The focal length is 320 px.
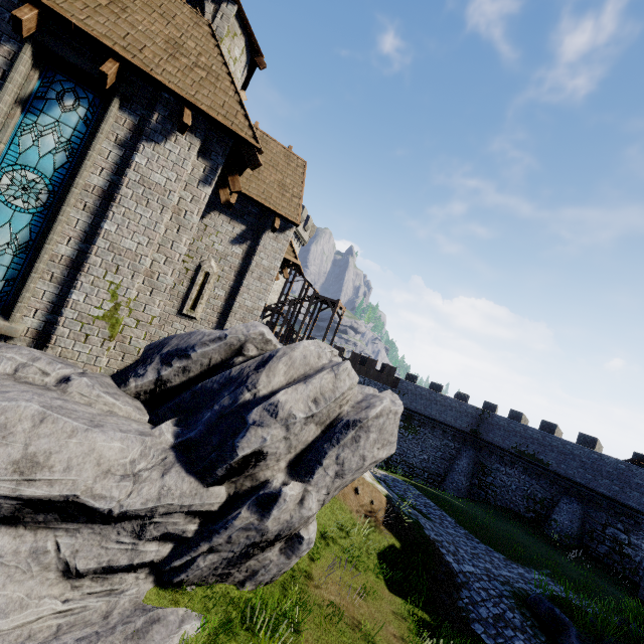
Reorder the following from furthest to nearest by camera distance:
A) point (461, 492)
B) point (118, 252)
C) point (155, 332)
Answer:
point (461, 492) → point (155, 332) → point (118, 252)

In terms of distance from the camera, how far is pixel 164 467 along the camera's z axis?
17.6ft

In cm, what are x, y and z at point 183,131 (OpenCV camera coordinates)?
(-280, -386, 652)

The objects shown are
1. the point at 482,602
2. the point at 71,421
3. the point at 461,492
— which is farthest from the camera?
the point at 461,492

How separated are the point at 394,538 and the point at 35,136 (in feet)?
49.3

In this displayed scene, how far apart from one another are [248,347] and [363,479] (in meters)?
8.70

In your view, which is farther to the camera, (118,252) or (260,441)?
(118,252)

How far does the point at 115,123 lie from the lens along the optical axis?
6410 mm

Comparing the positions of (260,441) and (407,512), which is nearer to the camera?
(260,441)

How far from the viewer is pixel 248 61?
489 inches

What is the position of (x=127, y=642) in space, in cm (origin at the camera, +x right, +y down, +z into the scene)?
(-296, 488, 490)

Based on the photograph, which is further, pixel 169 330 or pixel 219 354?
pixel 169 330

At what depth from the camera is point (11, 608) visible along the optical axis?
13.8 feet

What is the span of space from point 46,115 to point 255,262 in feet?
19.3

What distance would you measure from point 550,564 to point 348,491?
13497 mm

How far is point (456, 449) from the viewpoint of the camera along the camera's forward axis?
3105cm

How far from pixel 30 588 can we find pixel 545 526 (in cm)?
2976

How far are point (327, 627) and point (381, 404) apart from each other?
17.7ft

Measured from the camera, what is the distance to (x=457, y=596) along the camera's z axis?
1073cm

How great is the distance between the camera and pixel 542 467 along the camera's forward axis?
2516 cm

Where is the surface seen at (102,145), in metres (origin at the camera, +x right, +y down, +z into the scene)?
(-4.33, -3.48, 6.35)

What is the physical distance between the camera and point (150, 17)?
699cm

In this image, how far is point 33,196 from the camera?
6082 millimetres
